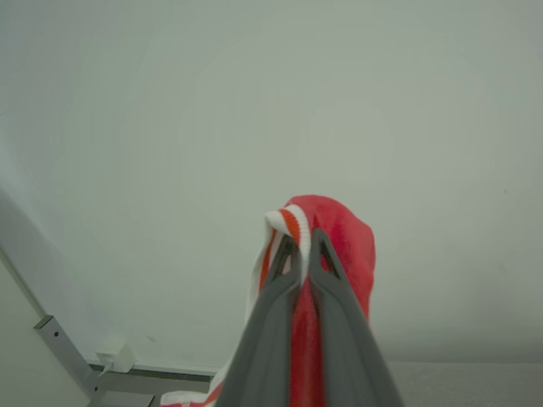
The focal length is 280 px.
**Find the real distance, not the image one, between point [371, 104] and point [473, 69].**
13.3cm

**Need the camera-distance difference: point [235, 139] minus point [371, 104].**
6.4cm

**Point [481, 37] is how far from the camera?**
30.5cm

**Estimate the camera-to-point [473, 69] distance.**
32.2cm

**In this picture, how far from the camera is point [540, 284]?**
42.1cm

